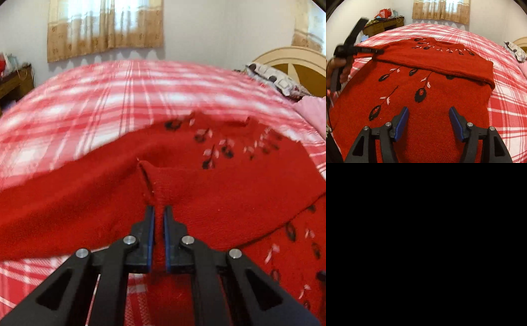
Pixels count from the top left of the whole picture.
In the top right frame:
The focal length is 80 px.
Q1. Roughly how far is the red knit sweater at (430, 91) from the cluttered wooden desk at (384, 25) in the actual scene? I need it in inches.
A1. About 85.0 inches apart.

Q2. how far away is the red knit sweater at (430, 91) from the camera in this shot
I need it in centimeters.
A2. I'd estimate 14.0 centimeters.

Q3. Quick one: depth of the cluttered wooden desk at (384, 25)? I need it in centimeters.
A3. About 142.0 centimeters from the camera.

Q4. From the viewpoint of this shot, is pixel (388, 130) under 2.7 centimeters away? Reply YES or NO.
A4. NO

